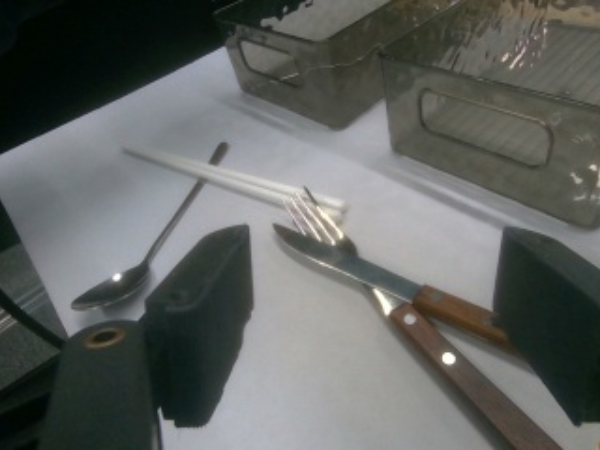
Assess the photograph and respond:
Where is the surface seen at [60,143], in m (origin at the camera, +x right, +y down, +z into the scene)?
(-0.243, -0.083, 0.438)

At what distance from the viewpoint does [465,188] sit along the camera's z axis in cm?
26.1

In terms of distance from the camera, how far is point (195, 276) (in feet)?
0.253

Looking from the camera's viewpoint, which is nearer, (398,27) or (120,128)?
(398,27)

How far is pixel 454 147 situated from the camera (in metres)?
0.252

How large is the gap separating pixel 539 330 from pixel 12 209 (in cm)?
41.7

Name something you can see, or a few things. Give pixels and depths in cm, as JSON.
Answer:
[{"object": "knife", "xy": [381, 278], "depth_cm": 22.1}]

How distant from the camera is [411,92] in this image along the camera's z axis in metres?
0.251

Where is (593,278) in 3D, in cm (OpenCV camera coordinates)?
(5.4, 1.0, 7.0)

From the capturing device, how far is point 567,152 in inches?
7.60

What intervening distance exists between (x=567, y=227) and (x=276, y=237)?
0.579ft

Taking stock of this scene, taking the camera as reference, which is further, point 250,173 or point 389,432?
point 250,173

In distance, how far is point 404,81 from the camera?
0.249 metres

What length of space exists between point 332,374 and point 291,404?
24 mm

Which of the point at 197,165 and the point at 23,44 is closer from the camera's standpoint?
the point at 197,165

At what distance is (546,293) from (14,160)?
497 millimetres

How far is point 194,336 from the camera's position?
0.068 metres

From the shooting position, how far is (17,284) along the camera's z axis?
1260mm
